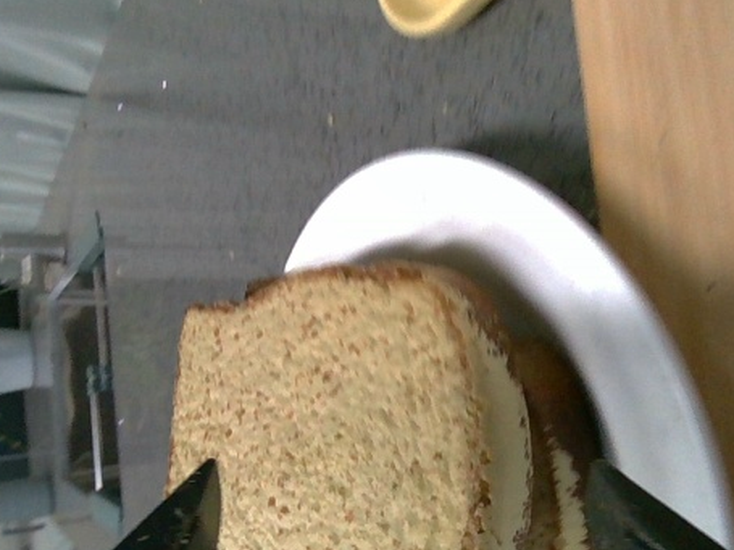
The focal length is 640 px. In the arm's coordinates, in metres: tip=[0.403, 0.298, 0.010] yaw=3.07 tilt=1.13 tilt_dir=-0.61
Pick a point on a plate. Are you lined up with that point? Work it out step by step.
Plate: pixel (454, 208)
Going straight down, the gripper lands at: (619, 445)
Offset right in the image ≈ -0.047 m
Offset up in the image ≈ 0.053 m
Image right, in the arm's axes = (cos(yaw), sin(yaw)) = (cos(3.07), sin(3.07)) = (-0.997, 0.072)
Image up, in the arm's axes = (-sin(yaw), cos(yaw)) = (-0.072, -0.997)
Move = offset right × image right + offset up × image up = -0.047 × (-0.997, 0.072) + 0.053 × (-0.072, -0.997) = (0.043, -0.056) m
New position = tip + move = (0.403, 0.298) + (0.043, -0.056) = (0.446, 0.242) m
Distance to move = √(0.043² + (-0.056)²) = 0.071 m
Lined up (within 0.02 m)? 0.071 ≥ 0.02, so no
